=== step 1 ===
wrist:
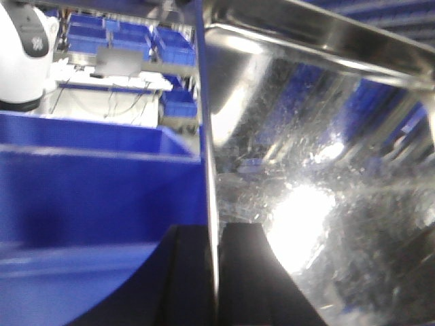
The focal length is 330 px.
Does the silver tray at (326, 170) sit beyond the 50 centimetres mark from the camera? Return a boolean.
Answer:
false
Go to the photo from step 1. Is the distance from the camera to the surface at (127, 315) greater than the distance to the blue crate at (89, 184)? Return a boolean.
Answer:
false
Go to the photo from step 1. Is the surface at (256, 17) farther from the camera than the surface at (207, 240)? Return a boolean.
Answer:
true
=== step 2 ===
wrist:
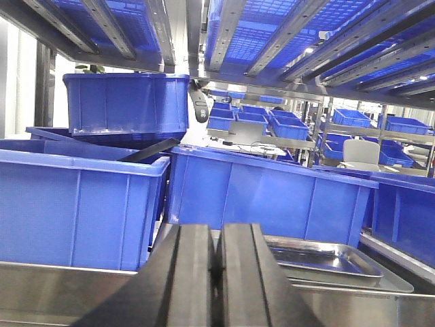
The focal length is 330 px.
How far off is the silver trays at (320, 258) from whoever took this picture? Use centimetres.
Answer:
69.5
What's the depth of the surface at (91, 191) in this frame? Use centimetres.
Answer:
47.9
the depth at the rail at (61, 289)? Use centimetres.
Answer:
46.5
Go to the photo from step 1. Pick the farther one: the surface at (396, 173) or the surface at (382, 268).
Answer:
surface at (396, 173)
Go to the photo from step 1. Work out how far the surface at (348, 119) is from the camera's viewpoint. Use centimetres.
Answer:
25.4
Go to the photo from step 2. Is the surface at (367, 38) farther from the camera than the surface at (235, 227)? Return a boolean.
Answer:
true
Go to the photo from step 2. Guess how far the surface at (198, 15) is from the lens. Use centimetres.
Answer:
87.2
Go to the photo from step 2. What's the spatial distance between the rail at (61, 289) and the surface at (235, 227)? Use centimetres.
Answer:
44.6
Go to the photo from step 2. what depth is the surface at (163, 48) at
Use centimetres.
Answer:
107.9
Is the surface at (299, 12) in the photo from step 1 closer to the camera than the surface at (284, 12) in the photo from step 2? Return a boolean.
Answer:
true
